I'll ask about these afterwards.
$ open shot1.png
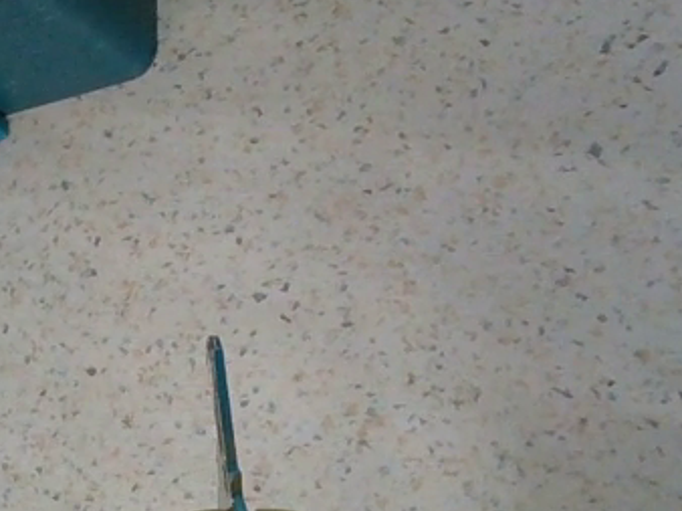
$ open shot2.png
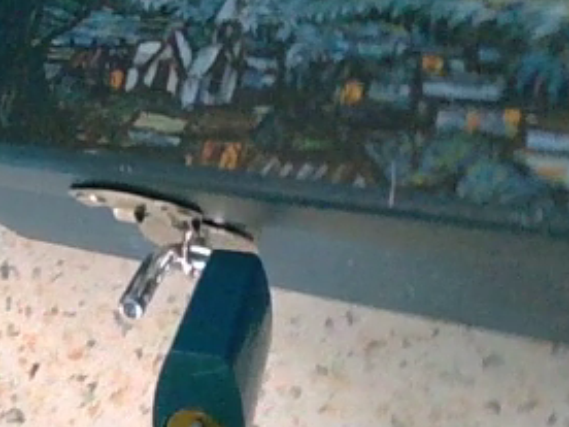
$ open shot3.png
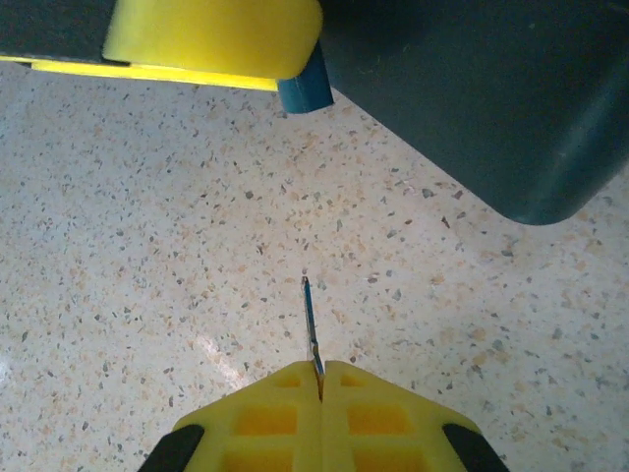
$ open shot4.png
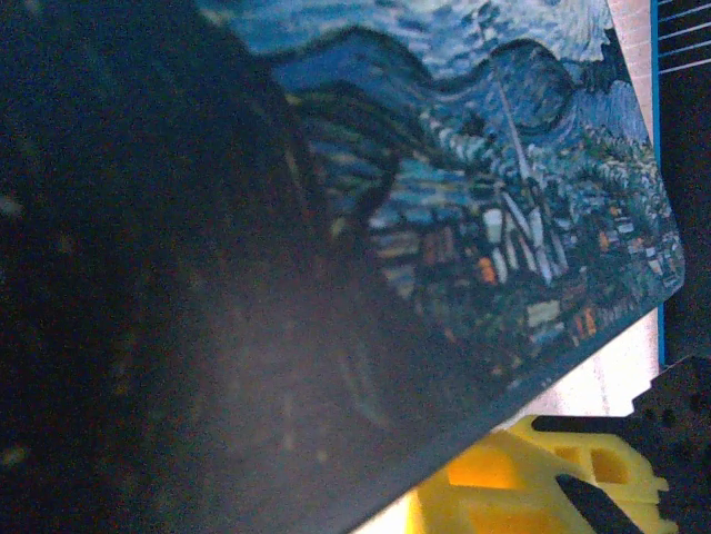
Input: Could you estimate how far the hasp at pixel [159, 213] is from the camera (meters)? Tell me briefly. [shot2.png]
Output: Roughly 0.124 m.
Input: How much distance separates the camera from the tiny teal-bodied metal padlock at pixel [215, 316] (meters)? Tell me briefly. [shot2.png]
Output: It's about 0.102 m away.
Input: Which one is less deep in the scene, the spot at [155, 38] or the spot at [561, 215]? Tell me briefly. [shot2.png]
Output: It's the spot at [561, 215].
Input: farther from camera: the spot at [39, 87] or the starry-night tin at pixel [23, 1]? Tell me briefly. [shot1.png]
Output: My answer is the spot at [39, 87].
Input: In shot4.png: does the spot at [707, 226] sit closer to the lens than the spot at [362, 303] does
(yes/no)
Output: no
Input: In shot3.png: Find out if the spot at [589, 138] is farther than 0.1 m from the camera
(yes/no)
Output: no
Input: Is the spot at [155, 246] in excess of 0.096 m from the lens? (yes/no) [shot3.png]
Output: yes
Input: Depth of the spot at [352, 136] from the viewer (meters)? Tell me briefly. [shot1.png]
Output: 0.261 m, roughly.
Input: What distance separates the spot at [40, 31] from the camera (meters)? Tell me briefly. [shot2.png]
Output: The depth is 0.126 m.
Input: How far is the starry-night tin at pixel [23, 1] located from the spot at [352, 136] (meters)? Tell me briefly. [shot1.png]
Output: Looks like 0.113 m.
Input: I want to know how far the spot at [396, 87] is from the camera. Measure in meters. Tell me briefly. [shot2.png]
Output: The spot at [396, 87] sits about 0.102 m away.
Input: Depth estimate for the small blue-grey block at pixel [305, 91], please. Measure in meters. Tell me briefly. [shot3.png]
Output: Approximately 0.083 m.
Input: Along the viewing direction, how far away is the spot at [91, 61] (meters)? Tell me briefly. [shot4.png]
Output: Somewhere near 0.037 m.
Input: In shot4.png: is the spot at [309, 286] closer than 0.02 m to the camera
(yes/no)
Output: no
